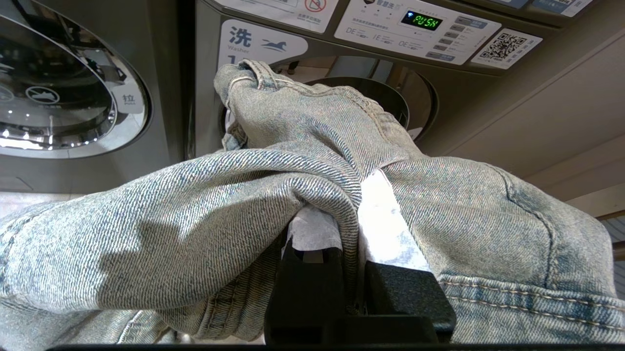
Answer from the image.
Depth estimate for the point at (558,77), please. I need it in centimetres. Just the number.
71.1
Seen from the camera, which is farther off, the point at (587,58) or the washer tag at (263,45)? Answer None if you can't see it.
point at (587,58)
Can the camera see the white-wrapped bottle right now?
No.
